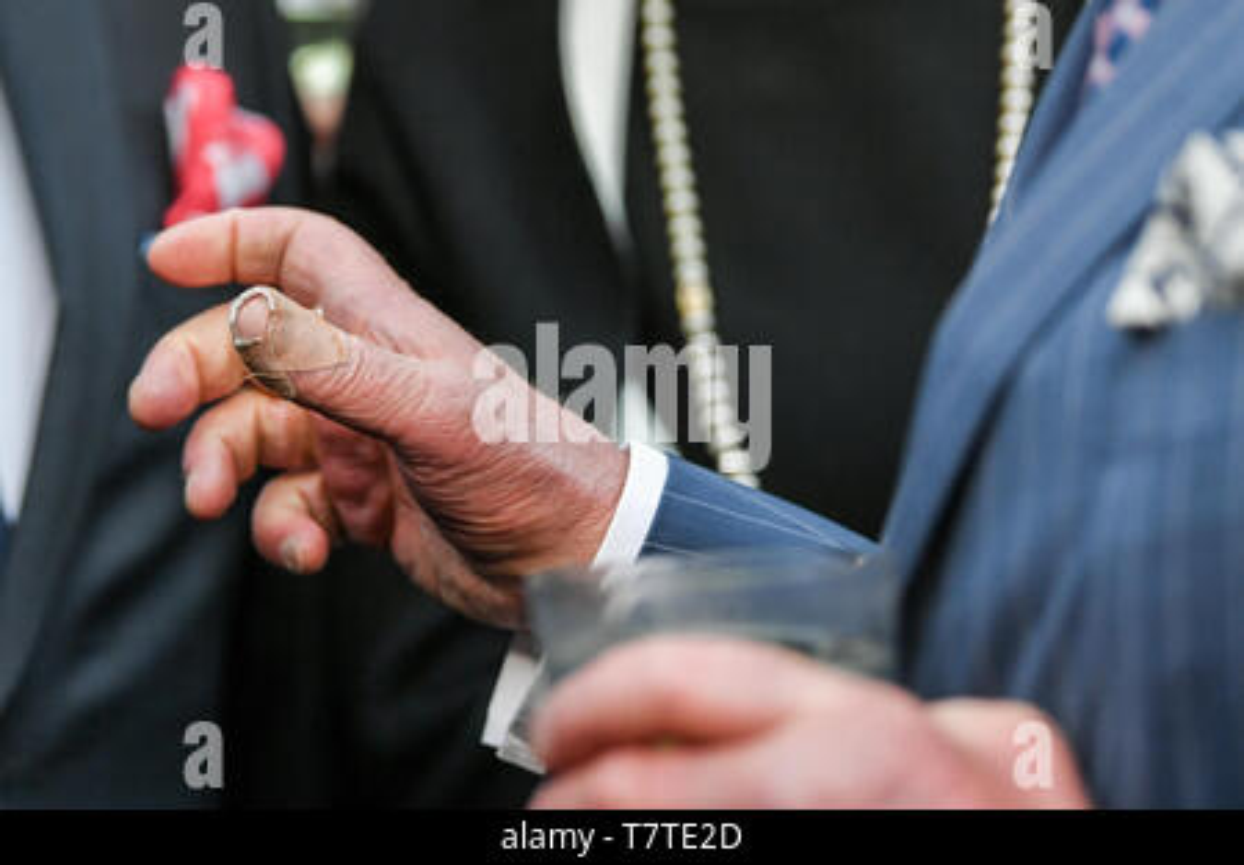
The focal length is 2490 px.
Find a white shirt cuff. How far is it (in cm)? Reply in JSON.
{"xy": [609, 554], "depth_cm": 77.2}
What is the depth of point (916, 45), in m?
0.980
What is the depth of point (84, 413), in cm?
86.8
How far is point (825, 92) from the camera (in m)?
0.984
